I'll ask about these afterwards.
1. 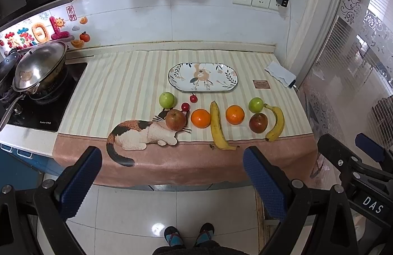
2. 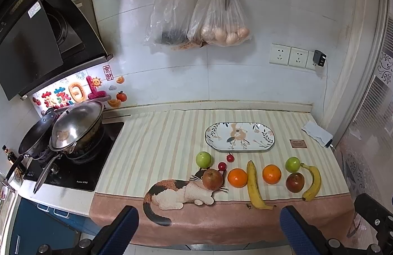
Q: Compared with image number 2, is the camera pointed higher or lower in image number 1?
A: Lower.
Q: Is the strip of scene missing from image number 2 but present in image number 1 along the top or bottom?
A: Bottom.
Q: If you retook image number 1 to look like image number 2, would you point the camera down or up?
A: Up.
